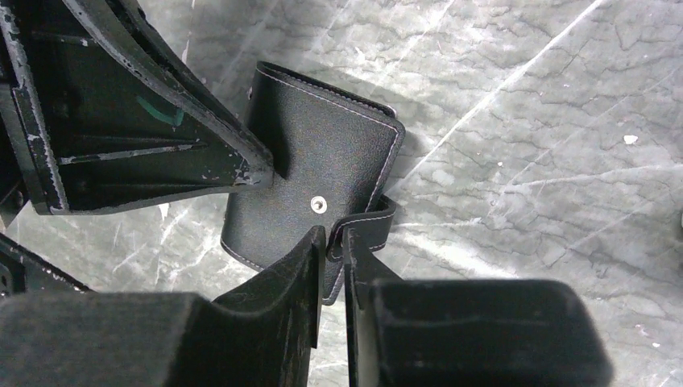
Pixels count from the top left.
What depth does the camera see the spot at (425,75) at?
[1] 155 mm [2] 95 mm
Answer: 1
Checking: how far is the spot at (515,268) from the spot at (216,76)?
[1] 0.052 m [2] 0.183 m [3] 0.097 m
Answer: 2
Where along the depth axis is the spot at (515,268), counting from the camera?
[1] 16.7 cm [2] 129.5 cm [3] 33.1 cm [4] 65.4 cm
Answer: 1
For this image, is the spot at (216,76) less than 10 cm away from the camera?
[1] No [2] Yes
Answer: 1
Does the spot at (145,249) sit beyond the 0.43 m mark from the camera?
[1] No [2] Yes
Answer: 1
